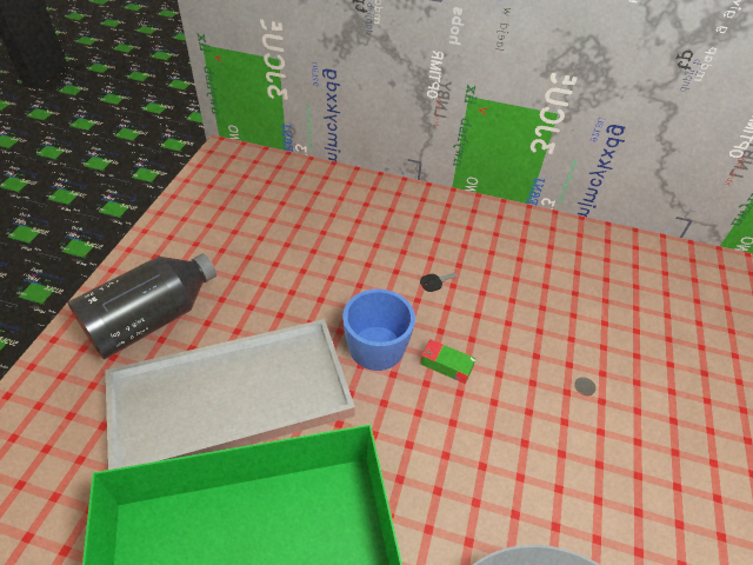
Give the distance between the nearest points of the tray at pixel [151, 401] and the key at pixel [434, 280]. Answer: ~12.8 cm
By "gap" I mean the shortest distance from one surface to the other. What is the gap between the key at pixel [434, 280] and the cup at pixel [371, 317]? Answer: ~6.9 cm
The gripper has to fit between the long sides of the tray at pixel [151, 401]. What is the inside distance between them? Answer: ~10.1 cm
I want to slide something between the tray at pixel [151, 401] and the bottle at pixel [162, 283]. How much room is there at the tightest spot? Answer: ~1.2 cm
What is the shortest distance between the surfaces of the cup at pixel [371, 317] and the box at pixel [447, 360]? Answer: ~1.7 cm
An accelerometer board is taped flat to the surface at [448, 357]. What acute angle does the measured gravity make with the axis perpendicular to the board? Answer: ~0°
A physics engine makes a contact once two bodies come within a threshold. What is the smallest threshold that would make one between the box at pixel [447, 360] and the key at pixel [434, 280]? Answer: ~8.1 cm
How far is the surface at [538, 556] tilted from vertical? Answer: ~31°
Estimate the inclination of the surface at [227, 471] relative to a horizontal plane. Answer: ~90°
